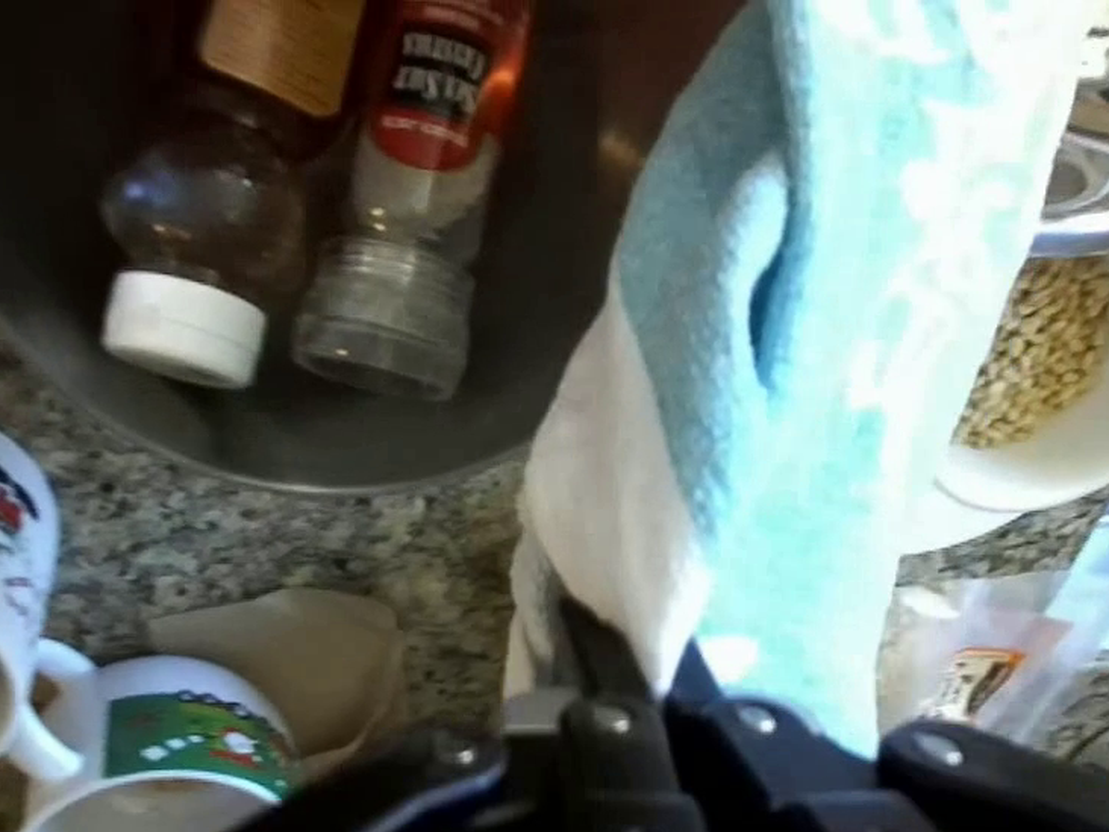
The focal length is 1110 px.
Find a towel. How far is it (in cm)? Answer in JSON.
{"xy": [837, 194], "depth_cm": 15.0}
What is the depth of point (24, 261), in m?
0.281
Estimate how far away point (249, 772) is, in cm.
41.9
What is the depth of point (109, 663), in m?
0.480
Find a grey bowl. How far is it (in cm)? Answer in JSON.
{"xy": [21, 73], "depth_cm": 27.0}
